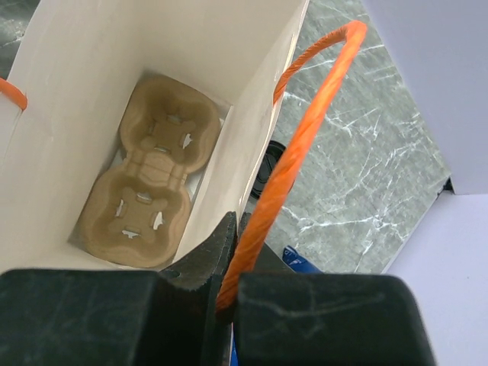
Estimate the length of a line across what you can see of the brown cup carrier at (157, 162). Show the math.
True span ~ 19.2 cm
Edges: (116, 262), (189, 87)
Span in pixels = sqrt((189 - 116)**2 + (262 - 87)**2) = 190 px
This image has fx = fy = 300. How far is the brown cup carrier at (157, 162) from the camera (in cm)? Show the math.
Distance from the camera = focal length * true span / span in pixels = 300 * 19.2 / 190 = 30.3 cm
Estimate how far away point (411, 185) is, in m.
0.607
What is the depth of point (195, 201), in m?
0.335
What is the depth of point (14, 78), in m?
0.144
